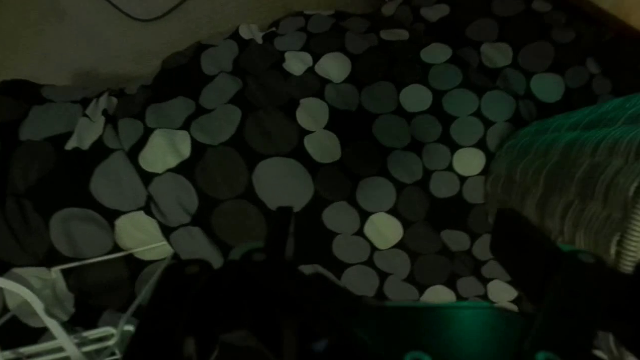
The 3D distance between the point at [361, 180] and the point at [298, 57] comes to 22.0 centimeters.
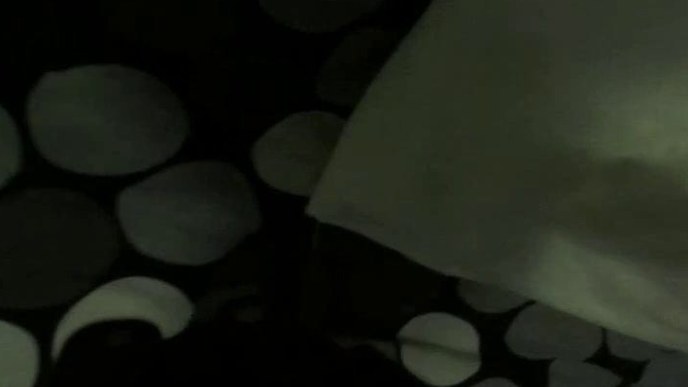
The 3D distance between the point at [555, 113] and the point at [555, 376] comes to 17.4 centimeters.
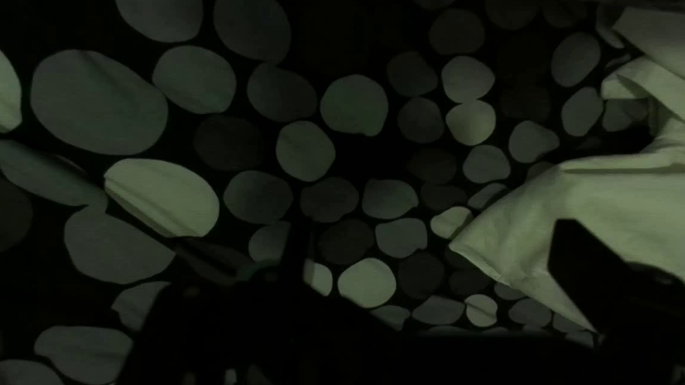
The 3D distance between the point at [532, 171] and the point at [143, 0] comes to 33.2 centimeters.
